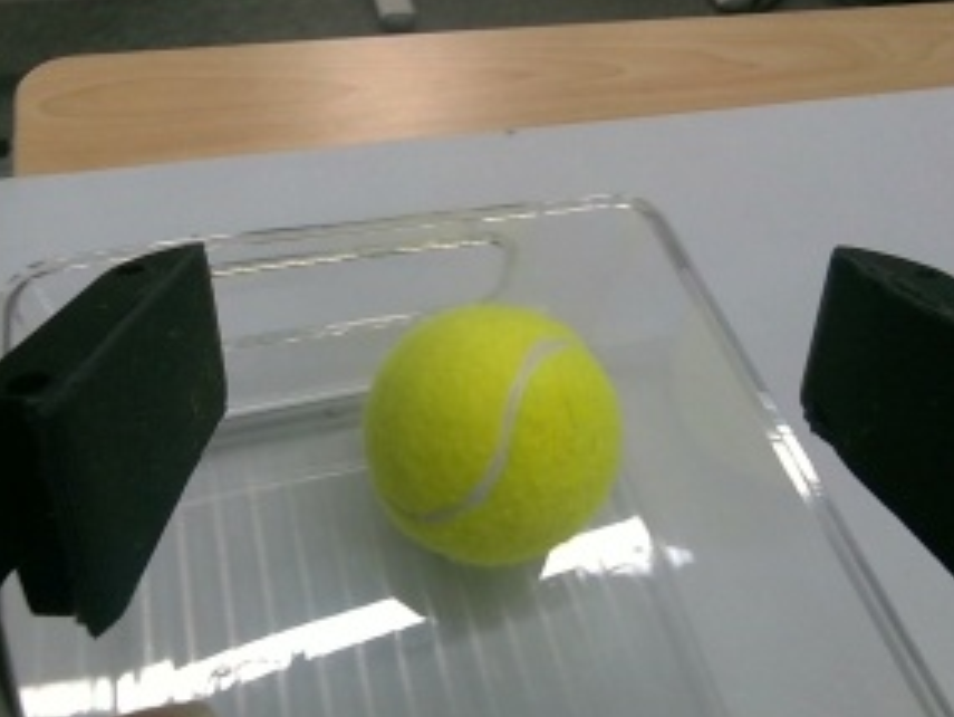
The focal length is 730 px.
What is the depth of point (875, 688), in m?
0.204
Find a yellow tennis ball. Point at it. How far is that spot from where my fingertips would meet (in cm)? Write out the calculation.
Where the fingertips would meet: at (500, 316), depth ≈ 10.8 cm
Yellow tennis ball: at (490, 433), depth ≈ 16.7 cm
Forward = object depth - fingertip depth = 16.7 - 10.8 = 5.9 cm
Right of the fingertips ≈ 0.0 cm
Down from the fingertips ≈ 2.4 cm
Straight-line distance = √(forward² + right² + down²) = √(5.9² + 0.0² + 2.4²) = 6.4 cm
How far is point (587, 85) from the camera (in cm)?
37.9
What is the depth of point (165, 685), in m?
0.176
